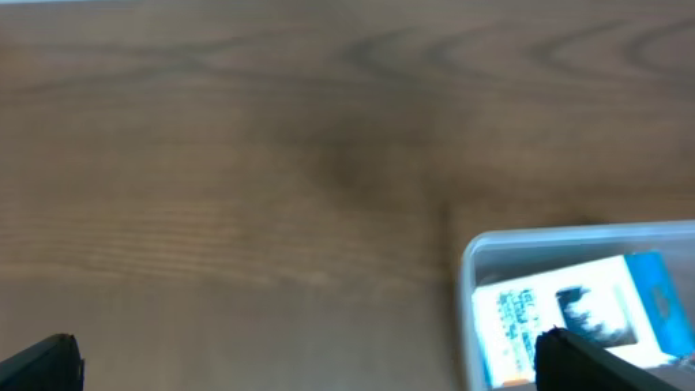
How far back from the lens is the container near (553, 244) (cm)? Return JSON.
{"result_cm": 31.6}
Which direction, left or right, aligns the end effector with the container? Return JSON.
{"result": "right"}
